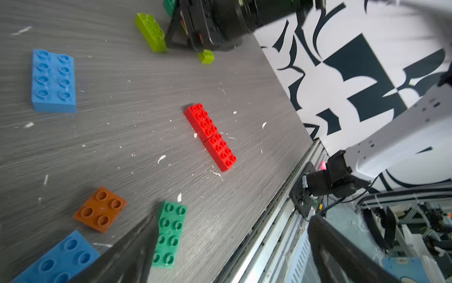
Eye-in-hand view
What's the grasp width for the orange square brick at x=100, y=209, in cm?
3.2
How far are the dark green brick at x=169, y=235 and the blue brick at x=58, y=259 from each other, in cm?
9.3
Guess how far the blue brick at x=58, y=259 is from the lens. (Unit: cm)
12.9
